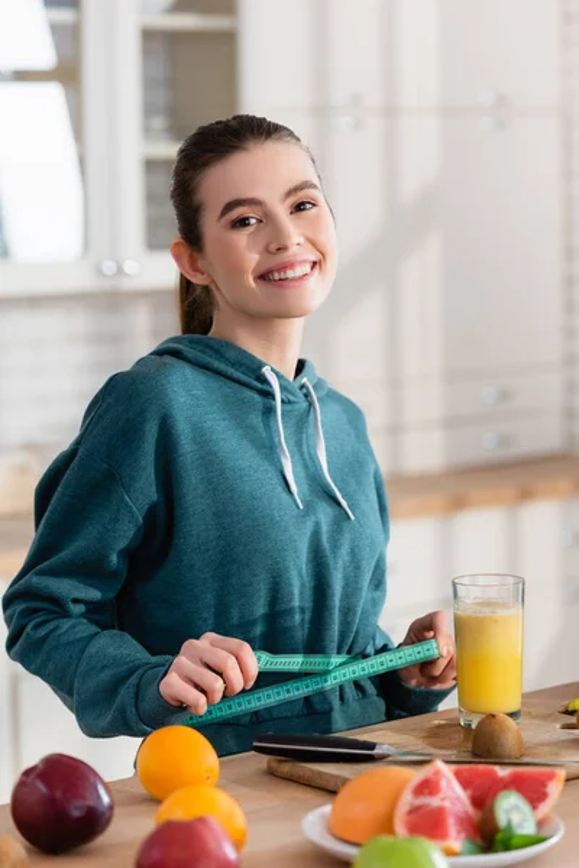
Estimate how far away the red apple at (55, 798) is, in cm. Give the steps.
Edges: (10, 803), (113, 804)
Actual span ≈ 7.7 cm
Apparent span = √((113 - 10)² + (804 - 803)²) = 103 px
Focal length ≈ 1990 px
Depth = focal length · actual span / apparent span = 1990 · 7.7 / 103 = 148.8 cm
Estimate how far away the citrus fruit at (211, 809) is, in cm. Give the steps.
Edges: (159, 806), (247, 835)
Actual span ≈ 6.7 cm
Apparent span = √((247 - 159)² + (835 - 806)²) = 93 px
Depth = focal length · actual span / apparent span = 1990 · 6.7 / 93 = 143.4 cm
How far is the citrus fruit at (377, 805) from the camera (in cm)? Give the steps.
Edges: (382, 767), (353, 844)
Actual span ≈ 6.0 cm
Apparent span = √((382 - 353)² + (844 - 767)²) = 82 px
Depth = focal length · actual span / apparent span = 1990 · 6.0 / 82 = 145.6 cm
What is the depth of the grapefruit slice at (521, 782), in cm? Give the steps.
Edges: (452, 772), (565, 776)
Actual span ≈ 8.5 cm
Apparent span = √((565 - 452)² + (776 - 772)²) = 113 px
Depth = focal length · actual span / apparent span = 1990 · 8.5 / 113 = 149.7 cm
